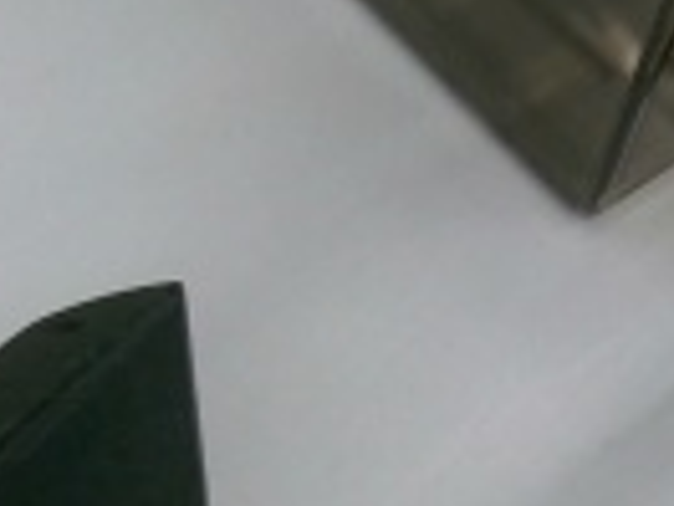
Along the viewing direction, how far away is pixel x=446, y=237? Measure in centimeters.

Pixel x=446, y=237 is at a depth of 20.2 cm.

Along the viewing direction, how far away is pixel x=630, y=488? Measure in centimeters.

Pixel x=630, y=488 is at a depth of 17.7 cm.

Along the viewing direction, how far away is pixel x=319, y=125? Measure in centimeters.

Pixel x=319, y=125 is at a depth of 21.4 cm.

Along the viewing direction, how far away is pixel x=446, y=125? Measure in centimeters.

Pixel x=446, y=125 is at a depth of 21.5 cm.

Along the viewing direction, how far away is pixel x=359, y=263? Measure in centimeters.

Pixel x=359, y=263 is at a depth of 19.8 cm.

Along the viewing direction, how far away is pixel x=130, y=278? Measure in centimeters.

Pixel x=130, y=278 is at a depth of 19.5 cm.

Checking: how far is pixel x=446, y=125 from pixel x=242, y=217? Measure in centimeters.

Measured in 3D, the distance from pixel x=446, y=125 to pixel x=242, y=217 is 4.3 cm.

